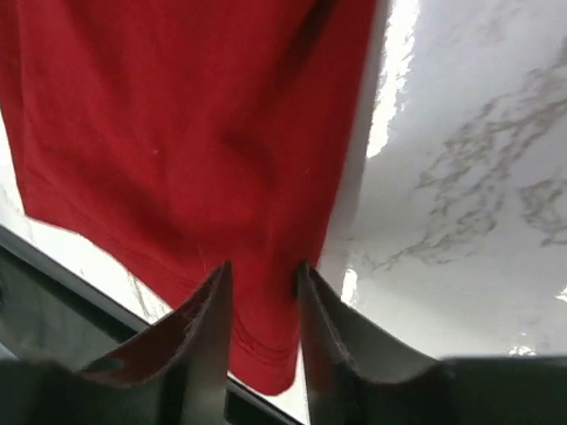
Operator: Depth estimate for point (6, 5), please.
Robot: 194 millimeters
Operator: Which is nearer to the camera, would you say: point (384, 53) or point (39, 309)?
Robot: Point (384, 53)
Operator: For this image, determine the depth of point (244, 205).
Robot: 160 millimeters
